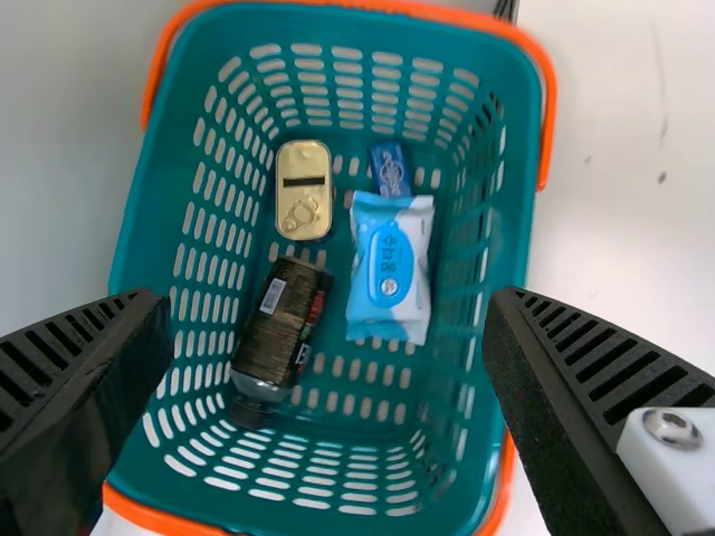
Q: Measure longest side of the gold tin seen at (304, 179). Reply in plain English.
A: End to end, the gold tin seen at (304, 179) spans about 10.1 cm.
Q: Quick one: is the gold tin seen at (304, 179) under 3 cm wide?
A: no
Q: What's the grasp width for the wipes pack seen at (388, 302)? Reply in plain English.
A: A grasp on the wipes pack seen at (388, 302) requires a jaw opening of about 7.0 cm.
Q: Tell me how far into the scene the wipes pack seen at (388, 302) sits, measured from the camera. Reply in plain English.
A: Looking through the camera, the wipes pack seen at (388, 302) is about 41.9 cm away.
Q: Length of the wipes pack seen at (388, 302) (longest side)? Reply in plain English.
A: At its longest, the wipes pack seen at (388, 302) measures roughly 14.3 cm.
